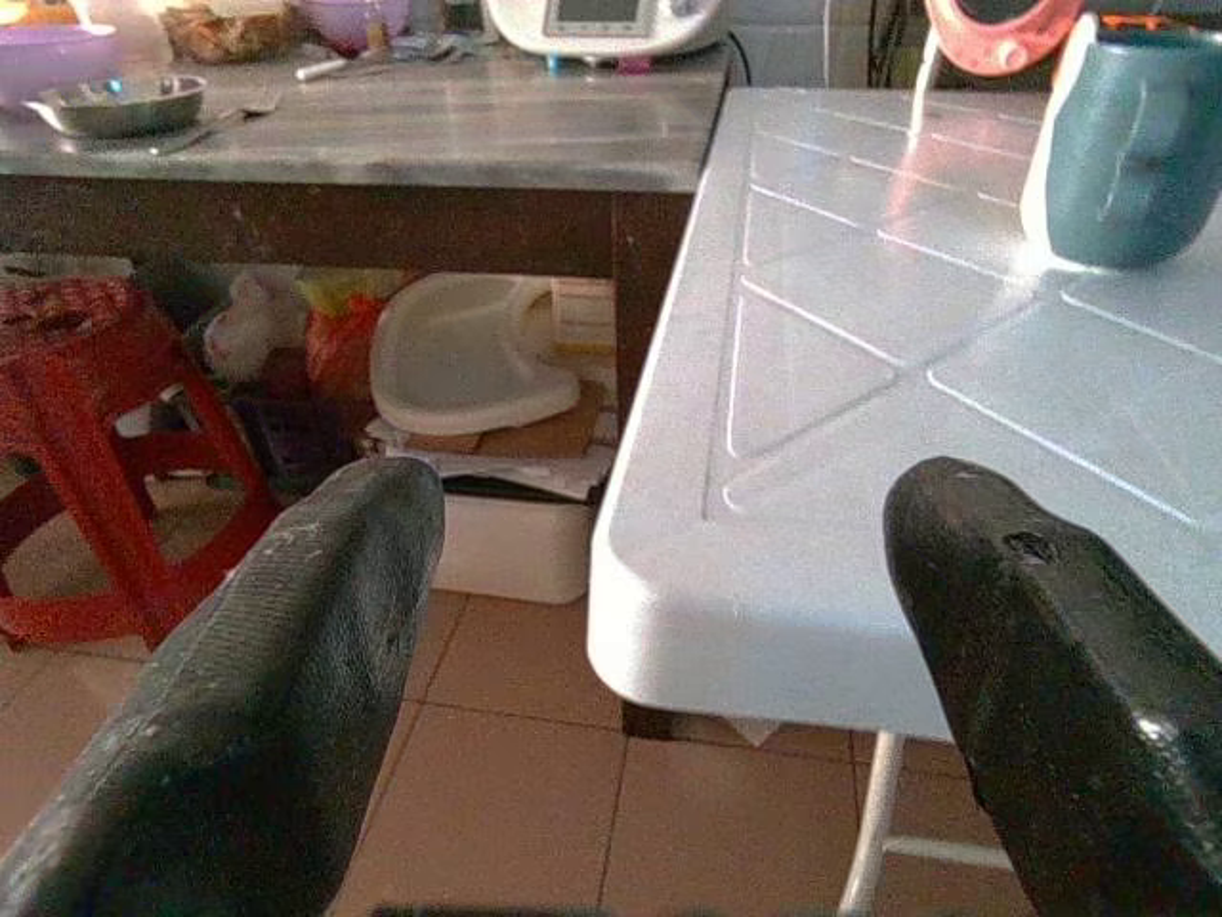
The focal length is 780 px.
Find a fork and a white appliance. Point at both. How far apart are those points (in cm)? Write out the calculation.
Fork: at (270, 104), depth ≈ 74.7 cm
White appliance: at (592, 29), depth ≈ 83.4 cm
Offset in the image plane ≈ 33.3 cm
Depth offset = 83.4 − 74.7 = 8.7 cm
Straight-line distance = √(offset in the image plane² + depth offset²) = √(33.3² + 8.7²) = 34.4 cm
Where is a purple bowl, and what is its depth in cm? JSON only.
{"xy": [41, 56], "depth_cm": 68.2}
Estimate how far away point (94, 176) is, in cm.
61.3
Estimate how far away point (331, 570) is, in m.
0.070
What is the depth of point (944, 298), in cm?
32.7
